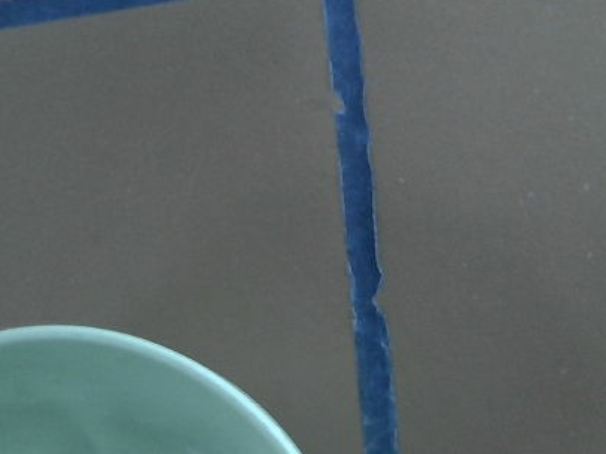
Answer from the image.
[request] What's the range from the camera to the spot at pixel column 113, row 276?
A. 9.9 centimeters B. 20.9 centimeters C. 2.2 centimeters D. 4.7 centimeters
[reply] B
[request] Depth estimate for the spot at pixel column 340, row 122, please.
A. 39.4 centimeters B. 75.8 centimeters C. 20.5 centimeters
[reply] C
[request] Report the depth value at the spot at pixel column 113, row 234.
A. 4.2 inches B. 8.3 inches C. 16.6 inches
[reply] B
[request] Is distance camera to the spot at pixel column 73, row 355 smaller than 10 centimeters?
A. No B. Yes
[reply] A
